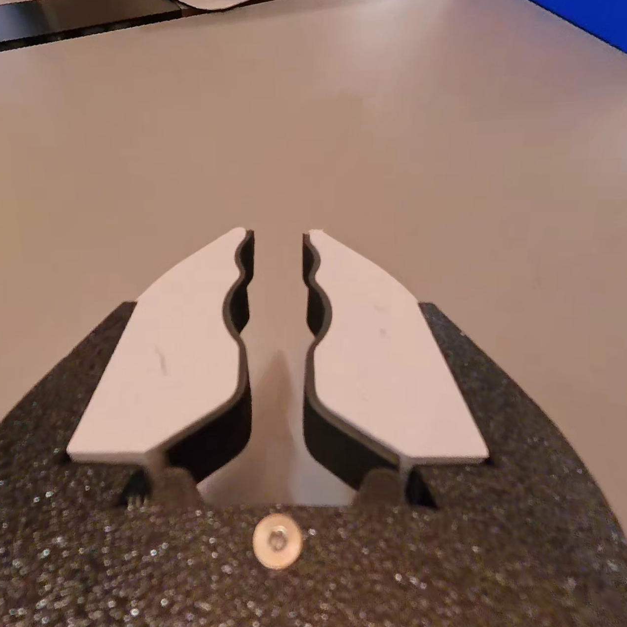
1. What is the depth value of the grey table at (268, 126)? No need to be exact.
I'd estimate 28 cm.
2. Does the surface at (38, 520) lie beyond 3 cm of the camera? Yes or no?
Yes.
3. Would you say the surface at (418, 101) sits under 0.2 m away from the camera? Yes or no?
No.
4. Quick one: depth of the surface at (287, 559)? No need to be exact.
Roughly 5 cm from the viewpoint.
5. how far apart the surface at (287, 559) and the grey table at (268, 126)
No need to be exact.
Just about 29 cm.
